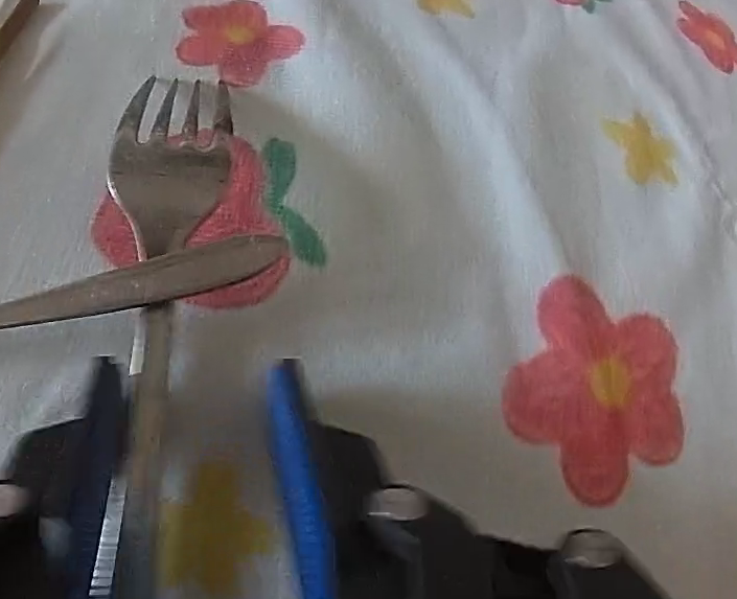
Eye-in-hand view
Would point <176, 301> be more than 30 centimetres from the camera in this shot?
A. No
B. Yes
A. No
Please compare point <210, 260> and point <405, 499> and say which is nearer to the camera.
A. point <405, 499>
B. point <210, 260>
A. point <405, 499>
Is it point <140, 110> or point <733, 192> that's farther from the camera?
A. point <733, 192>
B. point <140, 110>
A. point <733, 192>
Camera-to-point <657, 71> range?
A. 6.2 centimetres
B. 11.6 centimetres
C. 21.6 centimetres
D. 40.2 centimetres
C. 21.6 centimetres
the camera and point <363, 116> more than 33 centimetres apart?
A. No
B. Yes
A. No
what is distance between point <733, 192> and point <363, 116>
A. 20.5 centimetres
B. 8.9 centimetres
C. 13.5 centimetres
C. 13.5 centimetres
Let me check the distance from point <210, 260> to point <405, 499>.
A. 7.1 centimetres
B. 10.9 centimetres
A. 7.1 centimetres
